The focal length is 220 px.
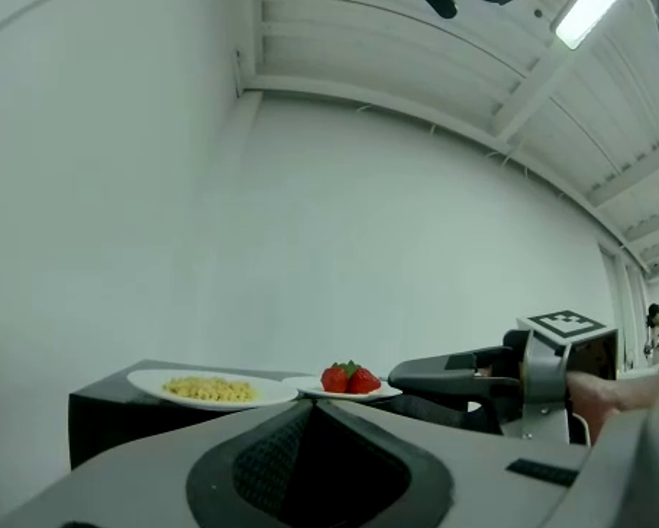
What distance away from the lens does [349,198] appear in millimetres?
1159

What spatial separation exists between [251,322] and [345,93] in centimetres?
157.2

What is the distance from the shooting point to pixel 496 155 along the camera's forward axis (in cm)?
164.6

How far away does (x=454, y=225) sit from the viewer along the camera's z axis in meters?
1.249

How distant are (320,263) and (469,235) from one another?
960 mm

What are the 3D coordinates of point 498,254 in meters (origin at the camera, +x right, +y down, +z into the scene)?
(1.110, -0.088, 1.264)

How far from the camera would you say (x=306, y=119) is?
132.5 cm

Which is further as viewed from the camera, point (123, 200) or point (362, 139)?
point (362, 139)

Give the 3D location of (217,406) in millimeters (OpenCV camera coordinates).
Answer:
(-69, 88, 108)

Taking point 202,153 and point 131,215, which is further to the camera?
point 202,153

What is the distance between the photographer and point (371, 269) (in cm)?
104.4

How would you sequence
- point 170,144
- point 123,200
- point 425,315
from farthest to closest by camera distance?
point 425,315, point 170,144, point 123,200

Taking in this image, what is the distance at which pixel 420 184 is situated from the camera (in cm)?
130.0

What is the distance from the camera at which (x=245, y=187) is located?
1061 mm

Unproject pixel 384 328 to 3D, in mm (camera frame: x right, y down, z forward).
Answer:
(255, 291, 961)

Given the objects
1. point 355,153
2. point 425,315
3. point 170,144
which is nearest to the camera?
point 170,144

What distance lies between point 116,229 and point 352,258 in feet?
2.998

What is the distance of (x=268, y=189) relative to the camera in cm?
108.5

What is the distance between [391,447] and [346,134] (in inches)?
61.60

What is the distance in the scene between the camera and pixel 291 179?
1134mm

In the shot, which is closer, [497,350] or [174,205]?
[497,350]

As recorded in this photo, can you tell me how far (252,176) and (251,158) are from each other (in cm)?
13.2

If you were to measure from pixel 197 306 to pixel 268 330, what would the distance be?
310mm
